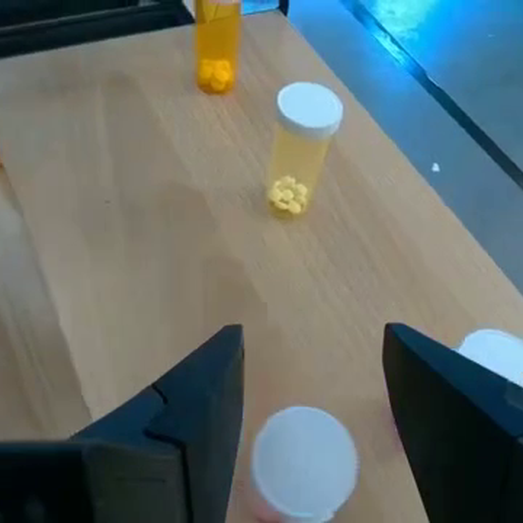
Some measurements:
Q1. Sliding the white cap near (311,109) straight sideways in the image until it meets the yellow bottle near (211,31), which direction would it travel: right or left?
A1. left

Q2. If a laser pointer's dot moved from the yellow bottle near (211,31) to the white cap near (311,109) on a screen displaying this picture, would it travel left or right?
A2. right

